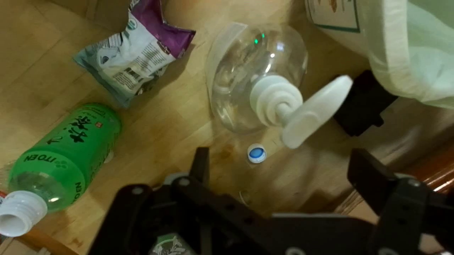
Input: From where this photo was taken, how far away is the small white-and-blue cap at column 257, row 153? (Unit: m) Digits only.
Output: 0.437
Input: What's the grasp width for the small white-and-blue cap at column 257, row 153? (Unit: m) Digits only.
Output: 0.032
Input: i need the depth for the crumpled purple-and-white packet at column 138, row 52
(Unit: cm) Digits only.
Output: 29.2
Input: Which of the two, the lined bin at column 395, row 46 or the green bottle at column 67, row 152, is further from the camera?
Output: green bottle
